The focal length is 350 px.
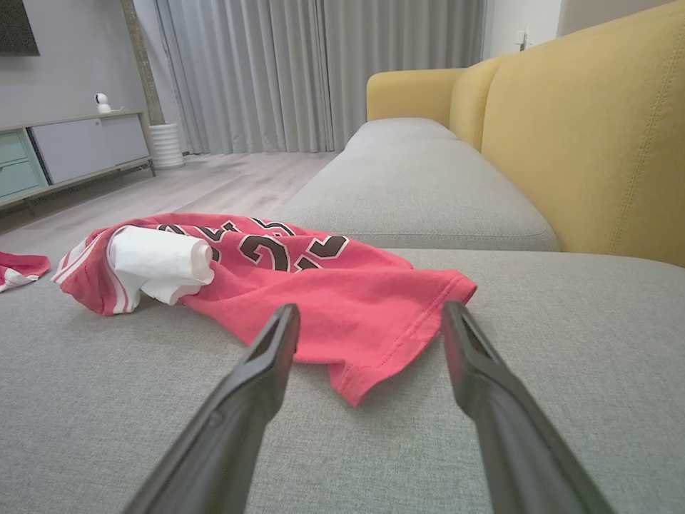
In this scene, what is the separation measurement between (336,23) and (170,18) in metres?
1.614

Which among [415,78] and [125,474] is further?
[415,78]

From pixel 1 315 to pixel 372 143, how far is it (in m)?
1.219

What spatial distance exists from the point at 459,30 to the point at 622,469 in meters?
3.779

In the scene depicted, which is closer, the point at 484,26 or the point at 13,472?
the point at 13,472

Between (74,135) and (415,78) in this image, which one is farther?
(415,78)

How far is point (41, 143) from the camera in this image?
2.051 metres

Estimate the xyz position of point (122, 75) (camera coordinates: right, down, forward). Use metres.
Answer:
(-1.817, -1.499, 3.084)

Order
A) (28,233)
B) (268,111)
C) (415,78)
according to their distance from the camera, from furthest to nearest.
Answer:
(268,111) → (415,78) → (28,233)

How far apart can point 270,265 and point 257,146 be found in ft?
12.516

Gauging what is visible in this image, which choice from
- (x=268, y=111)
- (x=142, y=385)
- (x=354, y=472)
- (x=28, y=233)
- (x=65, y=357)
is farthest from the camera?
(x=268, y=111)

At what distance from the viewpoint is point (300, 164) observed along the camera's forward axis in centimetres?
316.3

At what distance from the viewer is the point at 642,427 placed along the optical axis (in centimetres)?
18.3

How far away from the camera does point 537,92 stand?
33.42 inches

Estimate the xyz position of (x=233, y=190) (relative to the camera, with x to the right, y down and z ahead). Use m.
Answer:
(-0.713, -0.430, 2.403)

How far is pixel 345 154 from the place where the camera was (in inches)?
50.97

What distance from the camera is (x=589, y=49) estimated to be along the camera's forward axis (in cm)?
62.6

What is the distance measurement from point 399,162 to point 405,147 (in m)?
0.268

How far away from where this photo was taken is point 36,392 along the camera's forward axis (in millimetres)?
245

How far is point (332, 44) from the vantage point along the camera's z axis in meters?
3.379

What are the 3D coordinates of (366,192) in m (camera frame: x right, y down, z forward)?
(0.050, -0.133, 0.738)

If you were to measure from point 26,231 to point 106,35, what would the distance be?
1.928 metres

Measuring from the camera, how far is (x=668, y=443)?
17.3 centimetres
